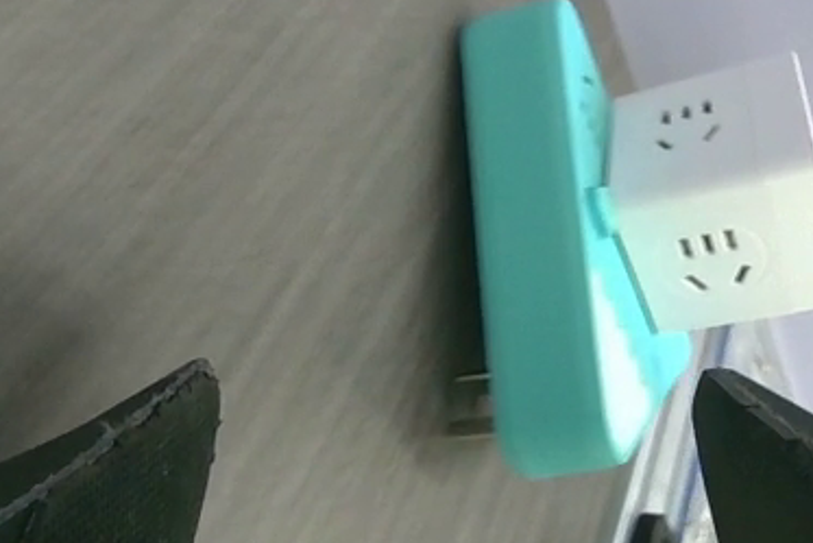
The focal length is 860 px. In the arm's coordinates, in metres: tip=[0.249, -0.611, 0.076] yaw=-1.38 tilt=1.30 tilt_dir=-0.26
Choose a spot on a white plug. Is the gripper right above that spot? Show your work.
White plug: at (729, 219)
Spot straight below the gripper: (242, 388)
Offset right in the picture ≈ 0.108 m
Offset up in the picture ≈ 0.049 m
Picture right, in the arm's axes = (cos(yaw), sin(yaw)) = (cos(-1.38), sin(-1.38)) = (0.190, -0.982)
Picture up, in the arm's axes = (-sin(yaw), cos(yaw)) = (0.982, 0.190)
Move = offset right × picture right + offset up × picture up = 0.108 × (0.190, -0.982) + 0.049 × (0.982, 0.190) = (0.069, -0.097) m
Target = tip + move = (0.249, -0.611) + (0.069, -0.097) = (0.318, -0.708) m
Length of the move = √(0.069² + (-0.097)²) = 0.119 m
Lined up (within 0.02 m)? 0.119 ≥ 0.02, so no
